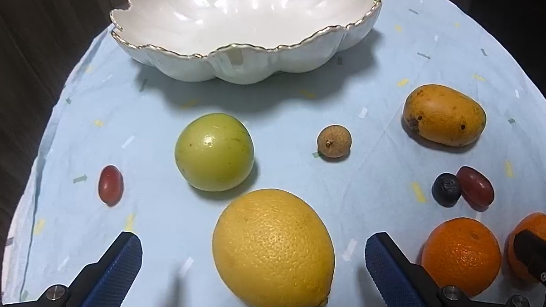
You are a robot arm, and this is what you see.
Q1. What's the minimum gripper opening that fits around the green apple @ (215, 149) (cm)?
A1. about 4.6 centimeters

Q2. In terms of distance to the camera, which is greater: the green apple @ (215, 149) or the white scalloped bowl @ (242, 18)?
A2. the white scalloped bowl

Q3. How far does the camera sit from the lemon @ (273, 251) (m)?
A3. about 0.105 meters

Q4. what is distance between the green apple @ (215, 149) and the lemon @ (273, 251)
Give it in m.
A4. about 0.070 meters

